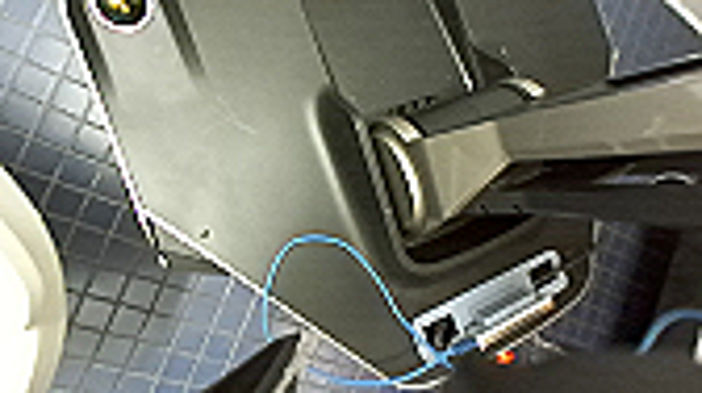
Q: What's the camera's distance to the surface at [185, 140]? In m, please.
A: I'd estimate 0.361 metres.
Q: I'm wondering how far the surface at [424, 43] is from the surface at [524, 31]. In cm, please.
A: ~13.1 centimetres
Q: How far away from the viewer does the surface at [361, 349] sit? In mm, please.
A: Maybe 394 millimetres.
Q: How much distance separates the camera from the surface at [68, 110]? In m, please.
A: It's roughly 0.584 metres from the lens.
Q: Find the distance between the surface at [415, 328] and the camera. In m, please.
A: Depth: 0.413 metres.
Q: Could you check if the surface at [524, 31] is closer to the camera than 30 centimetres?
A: No.
